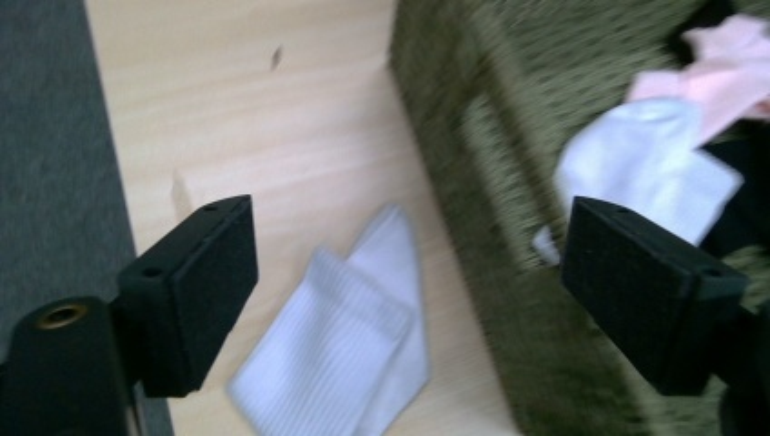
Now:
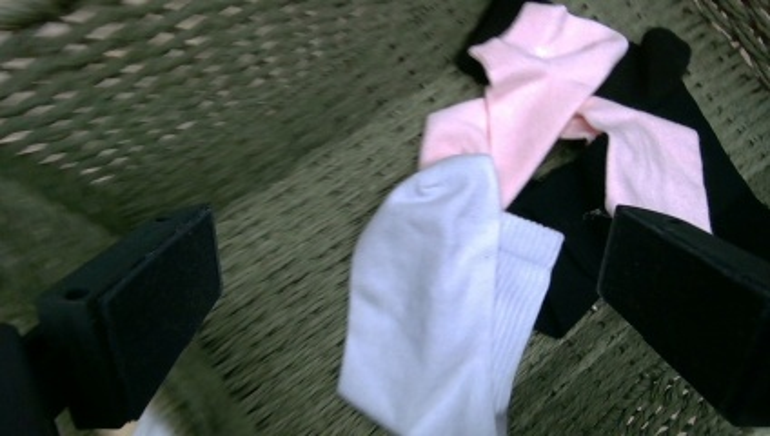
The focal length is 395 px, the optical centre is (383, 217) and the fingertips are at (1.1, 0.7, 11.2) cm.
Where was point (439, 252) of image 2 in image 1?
[644, 159]
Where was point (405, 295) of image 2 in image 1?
[605, 185]
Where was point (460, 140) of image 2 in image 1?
[661, 95]
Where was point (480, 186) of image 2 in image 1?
[686, 122]
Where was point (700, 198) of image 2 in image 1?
out of view
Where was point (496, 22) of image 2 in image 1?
[706, 21]
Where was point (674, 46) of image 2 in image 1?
out of view
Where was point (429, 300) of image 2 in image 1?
[629, 190]
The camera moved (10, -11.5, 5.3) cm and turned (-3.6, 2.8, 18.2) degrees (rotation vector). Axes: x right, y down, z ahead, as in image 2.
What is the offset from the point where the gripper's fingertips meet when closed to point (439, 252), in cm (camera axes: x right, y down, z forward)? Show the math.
Same point in image 1: (644, 159)
Lens distortion: small
Corrected for the turn = (644, 159) rotated by (3.6, -2.8, -18.2) degrees = (587, 61)
Disparity in y = 61 - 252 = -191 px
Pixels from centre = 61 - 217 = -156 px
Depth = (focal length · move down - pixels from centre · move ahead) / disparity = (395 · (-11.5) - (-156) · 5.3) / (-191) = (-4542.5 - (-826.8)) / (-191) = -3715.7 / (-191) = 19.5 cm
Right of the camera = (x - centre x) · depth / focal length = (439 - 383) · 19.5 / 395 = 2.8 cm
Down from the camera = (y - centre y) · depth / focal length = (252 - 217) · 19.5 / 395 = 1.7 cm
From the fingertips = (right, down, depth) - fingertips = (2.8, 1.7, 19.5) - (1.1, 0.7, 11.2) = (1.7, 1.0, 8.3) cm
Between the fingers? no
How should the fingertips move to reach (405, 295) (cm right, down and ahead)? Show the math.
Same point in image 1: (605, 185)
Lens distortion: small
Corrected for the turn = (605, 185) rotated by (3.6, -2.8, -18.2) degrees = (559, 97)
Disparity in y = 97 - 295 = -198 px
Pixels from centre = 97 - 217 = -120 px
Depth = (focal length · move down - pixels from centre · move ahead) / disparity = (395 · (-11.5) - (-120) · 5.3) / (-198) = (-4542.5 - (-636)) / (-198) = -3906.5 / (-198) = 19.7 cm
Right of the camera = (x - centre x) · depth / focal length = (405 - 383) · 19.7 / 395 = 1.1 cm
Down from the camera = (y - centre y) · depth / focal length = (295 - 217) · 19.7 / 395 = 3.9 cm
From the fingertips = (right, down, depth) - fingertips = (1.1, 3.9, 19.7) - (1.1, 0.7, 11.2) = (0.0, 3.2, 8.5) cm
Between the fingers? no
